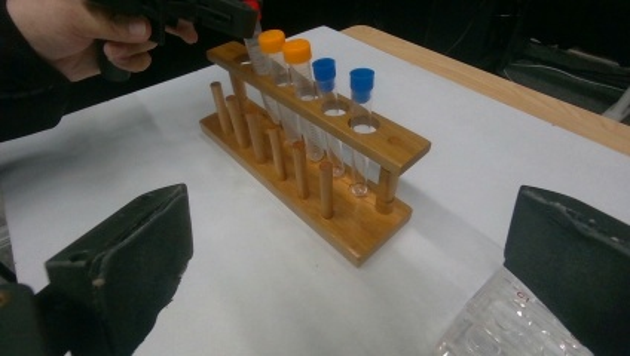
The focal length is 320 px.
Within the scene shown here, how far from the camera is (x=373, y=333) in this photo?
8.39 inches

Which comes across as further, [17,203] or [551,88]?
[551,88]

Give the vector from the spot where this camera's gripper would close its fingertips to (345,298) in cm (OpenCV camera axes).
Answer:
(1.3, 8.0, 11.8)

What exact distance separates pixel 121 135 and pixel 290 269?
27.0 cm

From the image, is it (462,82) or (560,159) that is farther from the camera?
(462,82)

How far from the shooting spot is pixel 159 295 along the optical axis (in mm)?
71

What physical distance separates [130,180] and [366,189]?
0.233 m

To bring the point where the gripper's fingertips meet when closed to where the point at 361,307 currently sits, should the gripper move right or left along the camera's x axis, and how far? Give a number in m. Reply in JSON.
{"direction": "right", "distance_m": 0.024}

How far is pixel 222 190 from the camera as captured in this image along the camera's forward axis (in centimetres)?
30.8

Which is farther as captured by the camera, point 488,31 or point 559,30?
point 559,30

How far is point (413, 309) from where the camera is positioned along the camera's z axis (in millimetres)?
223

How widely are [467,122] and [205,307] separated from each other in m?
0.330

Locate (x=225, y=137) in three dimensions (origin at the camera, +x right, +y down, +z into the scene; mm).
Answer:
(-94, -42, 340)

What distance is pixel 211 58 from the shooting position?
326 mm

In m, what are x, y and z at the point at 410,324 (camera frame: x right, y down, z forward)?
(0.065, 0.099, 0.216)

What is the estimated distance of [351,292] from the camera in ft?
0.765

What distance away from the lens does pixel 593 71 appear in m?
1.631

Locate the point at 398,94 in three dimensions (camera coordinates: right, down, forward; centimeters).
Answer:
(10.9, -10.8, 41.6)

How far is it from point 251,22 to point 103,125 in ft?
0.855

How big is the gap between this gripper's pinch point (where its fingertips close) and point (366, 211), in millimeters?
158

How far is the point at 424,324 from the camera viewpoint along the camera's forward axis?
0.216m

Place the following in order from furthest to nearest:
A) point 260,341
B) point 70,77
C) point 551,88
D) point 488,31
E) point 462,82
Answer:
1. point 551,88
2. point 488,31
3. point 462,82
4. point 70,77
5. point 260,341

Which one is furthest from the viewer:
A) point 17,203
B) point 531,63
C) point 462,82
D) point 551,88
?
point 531,63

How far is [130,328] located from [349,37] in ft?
1.840

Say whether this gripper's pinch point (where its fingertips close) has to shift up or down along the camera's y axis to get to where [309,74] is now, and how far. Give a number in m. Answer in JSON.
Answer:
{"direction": "up", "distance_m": 0.086}

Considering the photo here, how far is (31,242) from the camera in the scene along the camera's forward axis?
10.75 inches
